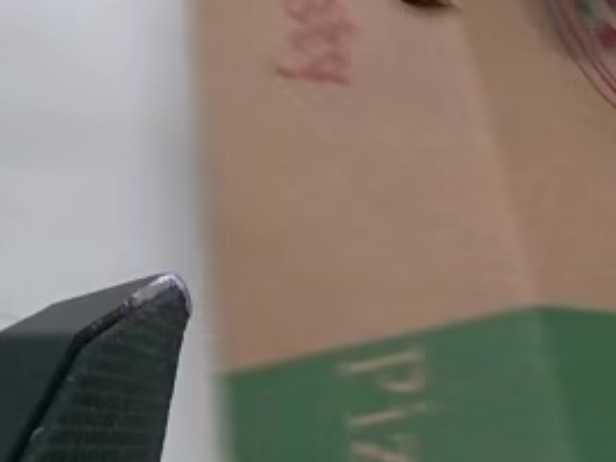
> Using depth, how far is point (1, 400) from point (291, 89)? No need to be exact.
roughly 8 cm
> Pick the nearer of point (80, 333) and point (298, 444).
point (80, 333)
> Is it the case that point (1, 400) is closer to the camera than point (466, 138)? Yes or no?
yes
